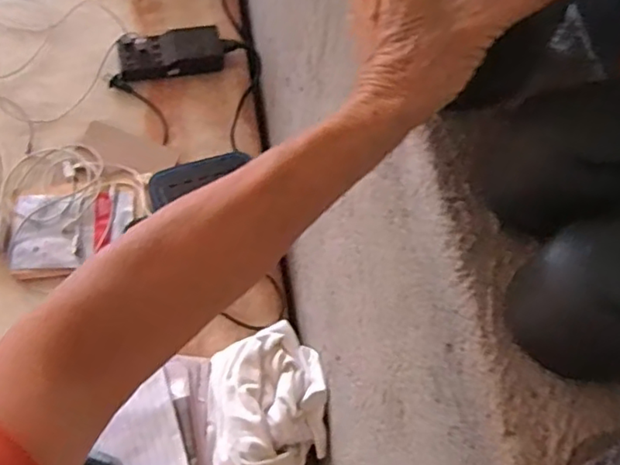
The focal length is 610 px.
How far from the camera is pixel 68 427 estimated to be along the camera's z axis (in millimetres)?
232

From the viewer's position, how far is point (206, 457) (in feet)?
2.305

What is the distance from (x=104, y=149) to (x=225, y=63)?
27.1 centimetres

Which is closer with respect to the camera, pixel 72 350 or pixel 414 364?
pixel 72 350

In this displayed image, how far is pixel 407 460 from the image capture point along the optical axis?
1.501 ft

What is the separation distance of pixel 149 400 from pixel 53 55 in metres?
0.590

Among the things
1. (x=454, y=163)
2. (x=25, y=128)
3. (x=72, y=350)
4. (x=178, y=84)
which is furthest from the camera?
(x=178, y=84)

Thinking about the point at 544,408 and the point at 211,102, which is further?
the point at 211,102

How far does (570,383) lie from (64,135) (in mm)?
787

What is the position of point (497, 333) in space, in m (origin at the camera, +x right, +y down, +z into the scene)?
(0.093, 0.052, 0.334)

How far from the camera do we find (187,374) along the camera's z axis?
2.412 feet

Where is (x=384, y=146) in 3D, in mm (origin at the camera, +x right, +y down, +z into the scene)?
(34, -42, 312)

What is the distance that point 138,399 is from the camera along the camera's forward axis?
0.699 meters

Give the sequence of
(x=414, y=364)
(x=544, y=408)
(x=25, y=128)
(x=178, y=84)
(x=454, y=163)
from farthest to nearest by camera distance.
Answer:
(x=178, y=84), (x=25, y=128), (x=414, y=364), (x=454, y=163), (x=544, y=408)

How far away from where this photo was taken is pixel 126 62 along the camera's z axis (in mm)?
947

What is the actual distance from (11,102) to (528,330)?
84.2 centimetres

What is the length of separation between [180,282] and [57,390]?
0.229 feet

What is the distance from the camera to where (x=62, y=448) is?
0.231m

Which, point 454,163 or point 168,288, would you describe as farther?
point 454,163

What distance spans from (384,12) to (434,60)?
3.5 cm

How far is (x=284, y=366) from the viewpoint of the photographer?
0.707 meters

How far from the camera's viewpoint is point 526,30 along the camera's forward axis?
39.2 centimetres

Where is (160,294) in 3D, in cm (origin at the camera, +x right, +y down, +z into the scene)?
(-6.6, 2.7, 26.0)
